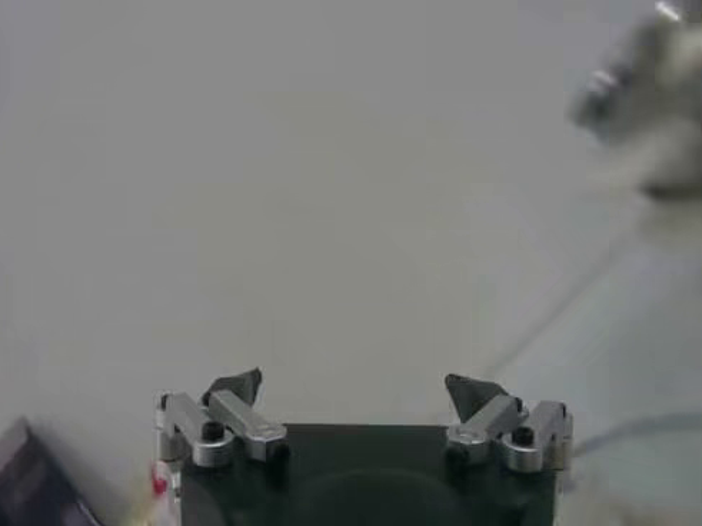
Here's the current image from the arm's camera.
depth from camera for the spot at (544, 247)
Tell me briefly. Measured from the camera, the spot at (544, 247) is 646 mm away.
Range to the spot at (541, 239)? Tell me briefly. Looking through the camera, the spot at (541, 239) is about 645 mm away.
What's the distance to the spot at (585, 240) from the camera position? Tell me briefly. The spot at (585, 240) has a depth from the camera of 642 mm.
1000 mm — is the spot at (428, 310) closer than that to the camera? Yes.
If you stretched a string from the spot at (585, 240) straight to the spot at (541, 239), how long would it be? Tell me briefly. The real-world distance between the spot at (585, 240) and the spot at (541, 239) is approximately 59 mm.
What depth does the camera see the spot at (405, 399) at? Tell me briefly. The estimated depth of the spot at (405, 399) from the camera is 675 mm.
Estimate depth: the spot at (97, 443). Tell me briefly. The distance from the camera to the spot at (97, 443) is 705 mm.
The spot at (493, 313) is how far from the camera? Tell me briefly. The camera is separated from the spot at (493, 313) by 658 mm.
